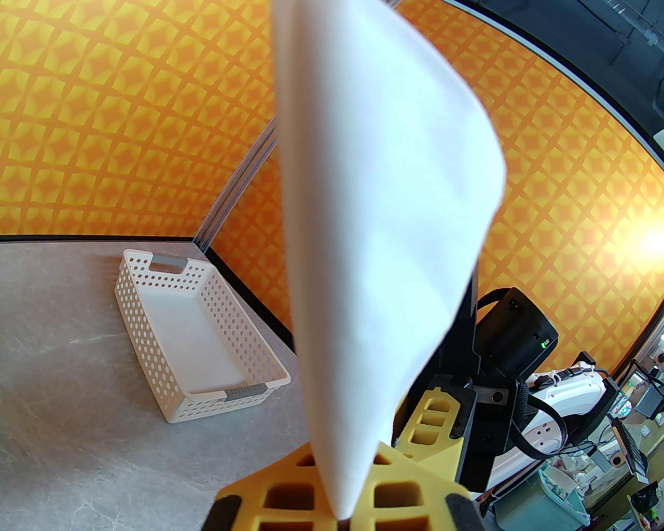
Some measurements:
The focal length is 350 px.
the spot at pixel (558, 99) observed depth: 57.1 cm
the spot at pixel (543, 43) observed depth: 157.1 cm
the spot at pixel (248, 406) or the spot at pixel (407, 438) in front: The spot at pixel (407, 438)
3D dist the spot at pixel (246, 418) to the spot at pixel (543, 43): 261.4 cm
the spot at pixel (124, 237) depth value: 66.8 cm
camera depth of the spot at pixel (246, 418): 50.7 cm
